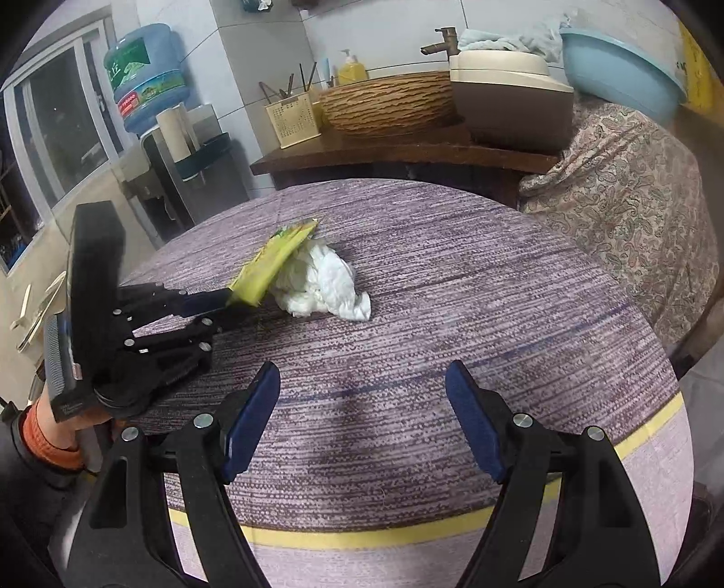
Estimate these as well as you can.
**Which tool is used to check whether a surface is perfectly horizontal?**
A spirit level.

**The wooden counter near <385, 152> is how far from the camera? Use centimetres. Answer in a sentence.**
The z-distance from the camera to the wooden counter near <385, 152> is 53.2 cm.

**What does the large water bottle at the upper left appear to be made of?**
It appears to be made of clear, blue-tinted plastic.

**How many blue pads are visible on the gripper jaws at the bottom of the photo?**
Two blue pads.

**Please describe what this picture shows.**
The picture shows a table with a striped purple-grey covering, on which a black gripper at the left holds a yellow-green item beside a crumpled white one, with a counter and household items behind.

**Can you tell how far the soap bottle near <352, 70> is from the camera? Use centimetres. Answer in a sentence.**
From the viewpoint of this photo, the soap bottle near <352, 70> is 73.6 cm away.

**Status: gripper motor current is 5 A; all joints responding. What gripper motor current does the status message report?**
5 A.

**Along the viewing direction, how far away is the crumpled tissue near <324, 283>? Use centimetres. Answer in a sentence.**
As far as I can tell, the crumpled tissue near <324, 283> is 19.3 cm from the camera.

